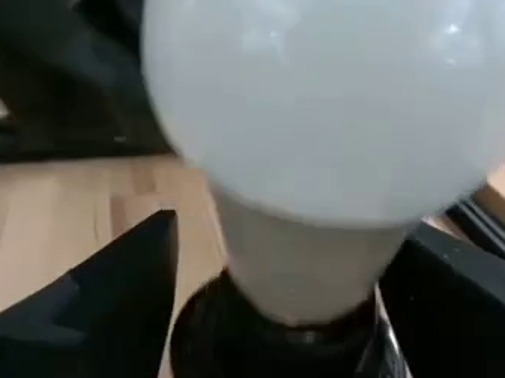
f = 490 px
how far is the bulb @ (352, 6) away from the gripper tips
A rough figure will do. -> 0.06m
